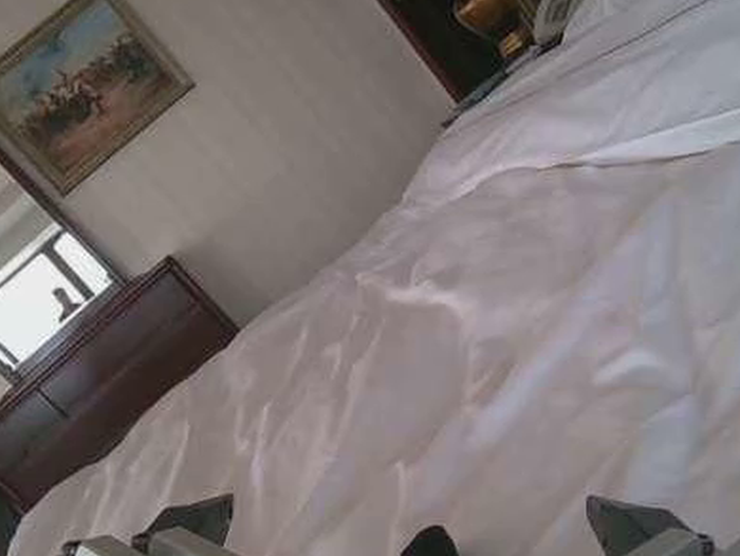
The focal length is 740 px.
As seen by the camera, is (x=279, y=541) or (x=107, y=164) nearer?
(x=279, y=541)

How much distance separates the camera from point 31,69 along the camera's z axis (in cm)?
337.9

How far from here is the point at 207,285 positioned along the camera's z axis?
3587 mm

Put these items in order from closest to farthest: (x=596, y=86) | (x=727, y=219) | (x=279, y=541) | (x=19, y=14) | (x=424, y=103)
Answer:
(x=727, y=219) → (x=279, y=541) → (x=596, y=86) → (x=19, y=14) → (x=424, y=103)

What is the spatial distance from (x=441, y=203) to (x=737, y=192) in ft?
2.79

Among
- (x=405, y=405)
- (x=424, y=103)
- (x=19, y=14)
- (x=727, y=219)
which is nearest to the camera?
(x=727, y=219)

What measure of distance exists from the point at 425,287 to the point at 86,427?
2532mm

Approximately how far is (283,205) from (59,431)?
1.45 m

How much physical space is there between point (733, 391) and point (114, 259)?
11.153 feet

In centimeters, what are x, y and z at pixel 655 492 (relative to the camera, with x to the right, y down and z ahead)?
(14.0, 10.5, 35.4)

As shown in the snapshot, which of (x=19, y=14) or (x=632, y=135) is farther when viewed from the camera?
(x=19, y=14)

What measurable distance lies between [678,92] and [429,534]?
50.8 cm

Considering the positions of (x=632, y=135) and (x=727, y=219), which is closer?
(x=727, y=219)

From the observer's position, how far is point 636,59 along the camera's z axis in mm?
836

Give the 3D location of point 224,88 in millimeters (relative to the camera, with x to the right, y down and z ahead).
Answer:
(-679, -884, 3579)

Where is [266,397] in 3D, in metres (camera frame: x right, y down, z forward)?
(-0.140, 0.164, 1.006)

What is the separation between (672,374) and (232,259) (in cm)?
330.4

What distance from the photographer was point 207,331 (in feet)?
10.25

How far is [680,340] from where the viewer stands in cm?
43.8

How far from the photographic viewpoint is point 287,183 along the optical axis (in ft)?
12.01

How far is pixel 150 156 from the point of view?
138.34 inches

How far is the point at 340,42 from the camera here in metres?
3.69

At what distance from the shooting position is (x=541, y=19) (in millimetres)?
2262
